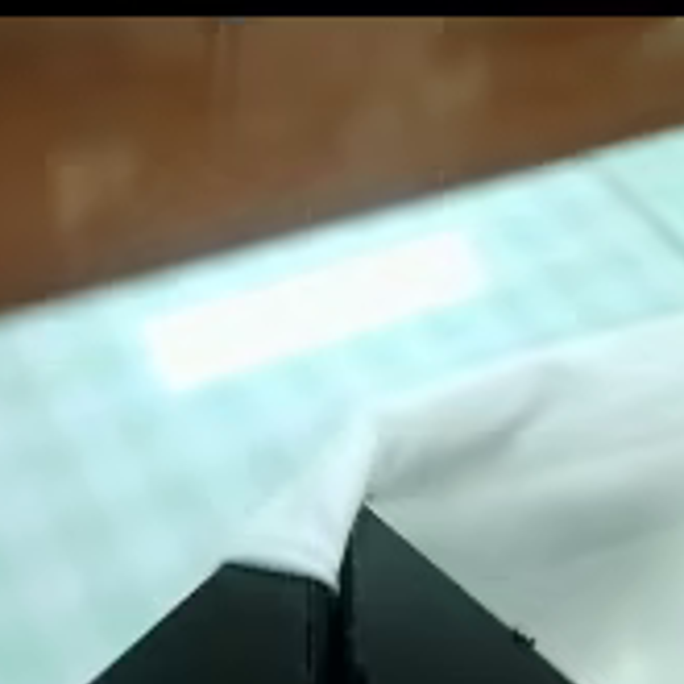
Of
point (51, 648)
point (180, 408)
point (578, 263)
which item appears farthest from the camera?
point (578, 263)

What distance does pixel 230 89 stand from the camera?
3.199 feet

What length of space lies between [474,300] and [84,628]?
1.580 ft

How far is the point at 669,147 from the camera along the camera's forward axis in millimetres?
1185

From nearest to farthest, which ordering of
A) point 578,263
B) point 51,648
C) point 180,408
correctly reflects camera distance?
1. point 51,648
2. point 180,408
3. point 578,263

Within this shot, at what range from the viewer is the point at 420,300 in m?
0.956

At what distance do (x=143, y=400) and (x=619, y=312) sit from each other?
18.74 inches

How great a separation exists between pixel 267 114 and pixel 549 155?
1.108 feet

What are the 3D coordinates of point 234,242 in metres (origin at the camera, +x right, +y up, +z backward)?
(-0.103, 0.096, -0.963)

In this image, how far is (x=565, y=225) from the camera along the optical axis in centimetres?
106.4

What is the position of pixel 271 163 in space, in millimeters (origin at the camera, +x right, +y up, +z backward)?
(-70, 178, -1003)

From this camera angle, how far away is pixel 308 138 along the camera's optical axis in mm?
1015

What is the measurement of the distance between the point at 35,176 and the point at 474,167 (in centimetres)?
46.5

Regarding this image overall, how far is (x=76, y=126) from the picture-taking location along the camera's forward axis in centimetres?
92.0

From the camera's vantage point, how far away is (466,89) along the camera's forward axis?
107.5 centimetres

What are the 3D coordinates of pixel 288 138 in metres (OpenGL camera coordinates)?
(-0.054, 0.203, -1.006)

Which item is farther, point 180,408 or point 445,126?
point 445,126

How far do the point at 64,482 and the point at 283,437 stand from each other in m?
0.179

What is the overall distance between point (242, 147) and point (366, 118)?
0.139m

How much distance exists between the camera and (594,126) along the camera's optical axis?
115.6cm

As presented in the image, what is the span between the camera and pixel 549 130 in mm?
1128

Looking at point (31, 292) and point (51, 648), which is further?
point (31, 292)
